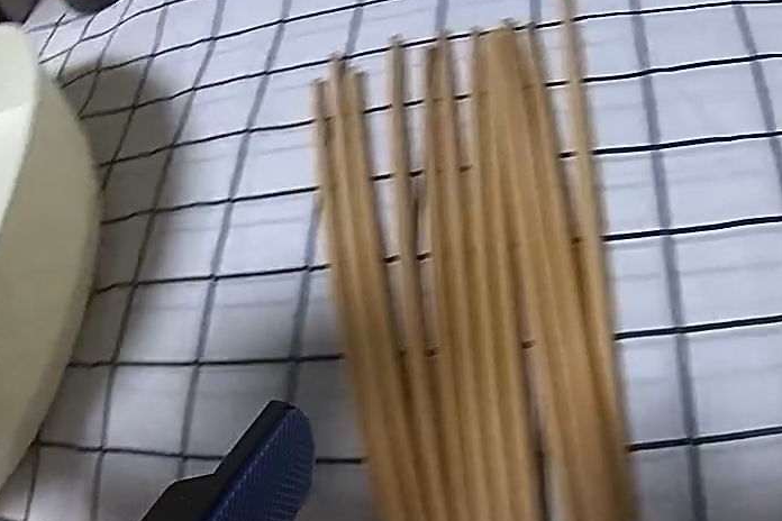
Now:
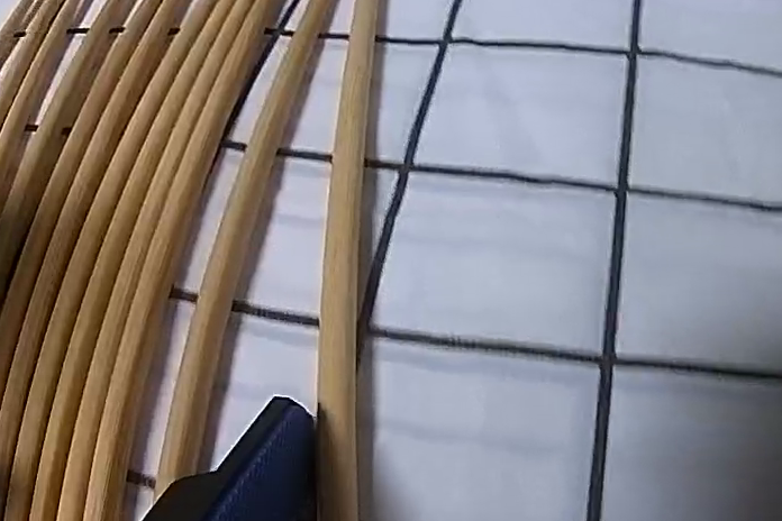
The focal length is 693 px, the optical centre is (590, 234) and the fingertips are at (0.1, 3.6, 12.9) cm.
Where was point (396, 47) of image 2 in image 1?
[613, 83]
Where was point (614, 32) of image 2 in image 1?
[733, 48]
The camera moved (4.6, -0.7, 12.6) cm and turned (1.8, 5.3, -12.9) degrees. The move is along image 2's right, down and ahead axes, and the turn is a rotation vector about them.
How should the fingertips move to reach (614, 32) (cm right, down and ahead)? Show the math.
Match in image 1: (733, 48)
Lens distortion: too large to triangulate
Depth ≈ 17.0 cm
Right of the camera = (x − centre x) × depth ÷ focal length = (614 − 590) × 17.0 ÷ 693 = 0.6 cm
Down from the camera = (y − centre y) × depth ÷ focal length = (32 − 234) × 17.0 ÷ 693 = -5.0 cm
Offset = (right, down, depth) − fingertips = (0.6, -5.0, 17.0) − (0.1, 3.6, 12.9) = (0.5, -8.6, 4.1) cm
Between the fingers? no
